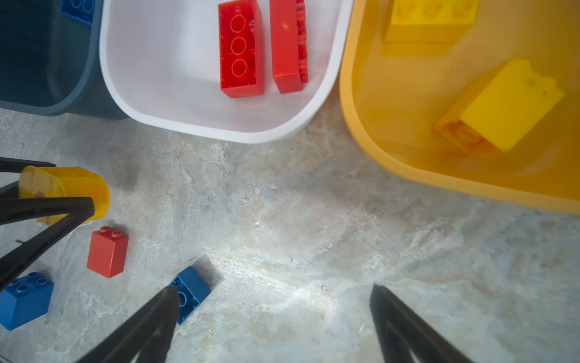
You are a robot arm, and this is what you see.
Q1. Trimming the image upward from its lower edge, which of the blue lego @ (x=194, y=290) or the yellow lego @ (x=420, y=20) is the first to be trimmed off?
A1. the blue lego

Q2. Suppose a detector swapped the horizontal pixel positions of the yellow lego @ (x=420, y=20) and the blue lego @ (x=194, y=290), with x growing rightward. Would the x-value it gives the yellow lego @ (x=420, y=20) be too large or too small?
A2. too small

Q3. If the photo were mistakenly rotated 180 degrees and then flipped top-to-bottom, which side of centre would the yellow tub @ (x=401, y=82) be on, right or left?
A3. left

Q4. If something struck the blue lego @ (x=194, y=290) on its right as seen in the photo, would the blue lego @ (x=194, y=290) move toward the middle or the edge of the frame?
A4. the edge

Q5. Suppose the gripper picks items starting from the bottom of the frame and working up. Which of the blue lego @ (x=194, y=290) or the yellow lego @ (x=420, y=20) does it pick first?
A5. the blue lego

Q6. Is a right pan the correct fix for the yellow tub @ (x=401, y=82) being off-centre?
A6. yes

